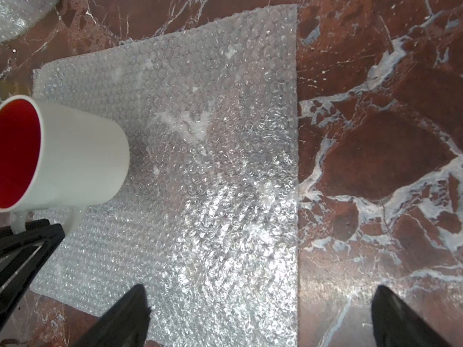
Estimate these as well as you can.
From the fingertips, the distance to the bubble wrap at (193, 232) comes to 174mm.
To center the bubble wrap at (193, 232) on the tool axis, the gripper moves 65mm left and 95mm down.
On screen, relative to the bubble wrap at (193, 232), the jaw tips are lower.
